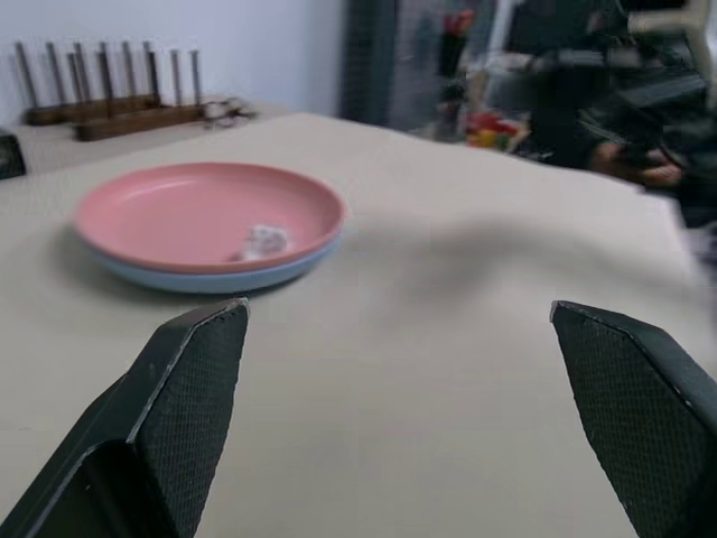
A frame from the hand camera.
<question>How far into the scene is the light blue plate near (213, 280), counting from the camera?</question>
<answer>266 mm.</answer>
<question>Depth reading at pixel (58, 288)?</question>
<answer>276 mm.</answer>
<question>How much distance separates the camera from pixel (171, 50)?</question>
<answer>768 mm.</answer>
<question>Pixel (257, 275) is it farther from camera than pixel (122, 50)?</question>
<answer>Nope.</answer>
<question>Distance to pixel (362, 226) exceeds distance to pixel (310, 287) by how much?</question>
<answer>98 mm.</answer>
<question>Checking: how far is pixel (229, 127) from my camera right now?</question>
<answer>689 mm.</answer>
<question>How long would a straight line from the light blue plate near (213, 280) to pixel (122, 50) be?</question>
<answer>619 mm.</answer>
